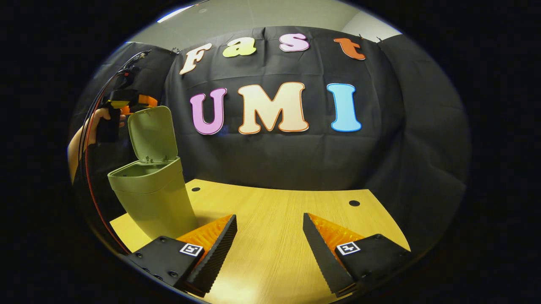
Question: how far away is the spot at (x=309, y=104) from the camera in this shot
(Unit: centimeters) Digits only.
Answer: 59.7

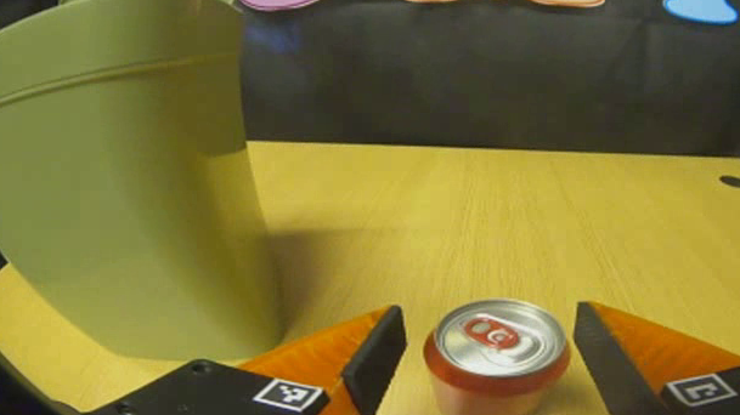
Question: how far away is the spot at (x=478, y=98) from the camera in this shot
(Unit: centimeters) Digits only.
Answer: 65.7

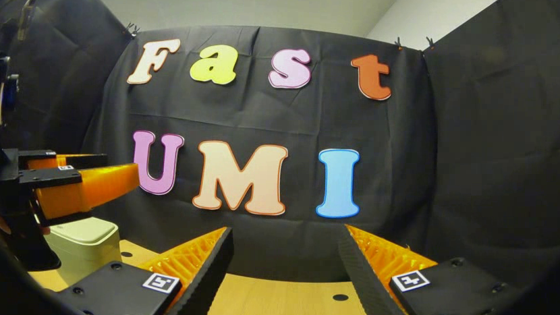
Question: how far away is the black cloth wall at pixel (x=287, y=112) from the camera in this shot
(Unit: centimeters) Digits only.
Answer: 85.7

